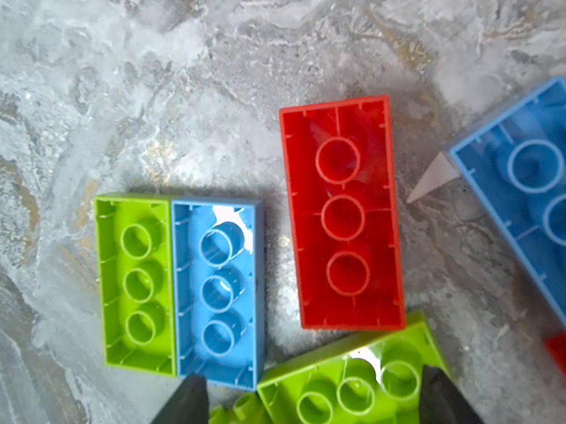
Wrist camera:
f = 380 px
* **which farther pixel x=299, y=24 vs pixel x=160, y=416:** Pixel x=299, y=24
* **depth at pixel x=369, y=198:** 0.112 m
* **measured distance pixel x=311, y=98 to pixel x=300, y=119:** 0.022 m
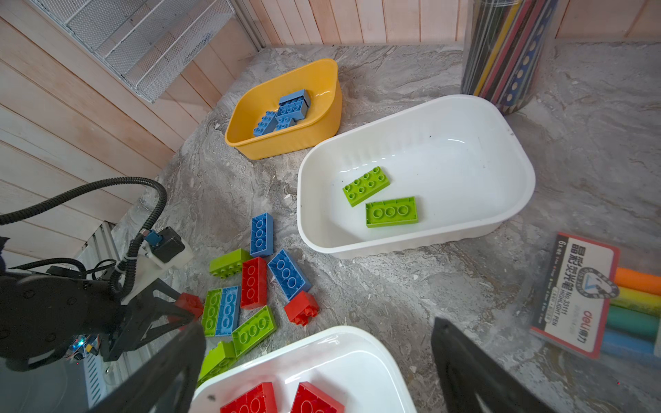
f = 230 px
* **which farther pixel x=129, y=300 vs pixel x=185, y=398:** Pixel x=129, y=300
* **depth at pixel x=551, y=327:** 0.194 m
* **measured distance pixel x=551, y=327 to pixel x=487, y=261:** 0.067 m
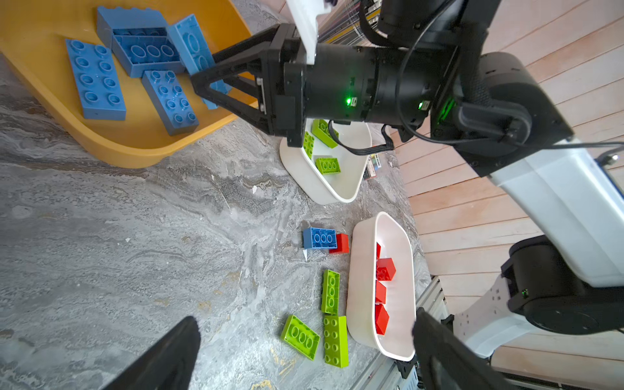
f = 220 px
* **which farther pixel x=180, y=104 vs pixel x=130, y=273:** Pixel x=180, y=104
* **depth at pixel x=153, y=264:** 0.223 m
* **measured distance pixel x=193, y=103 to pixel x=525, y=290:** 0.487 m
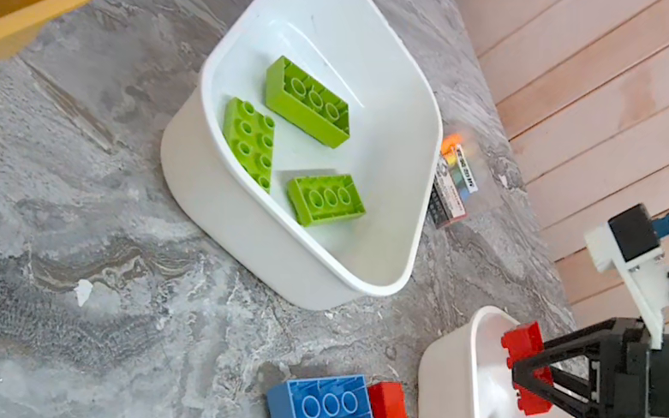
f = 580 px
* **which farther pixel x=9, y=141 vs pixel x=385, y=273:** Pixel x=385, y=273
* **depth at pixel x=371, y=32:** 0.506 m
* **measured distance pixel x=122, y=395 to pixel x=9, y=141:** 0.122 m
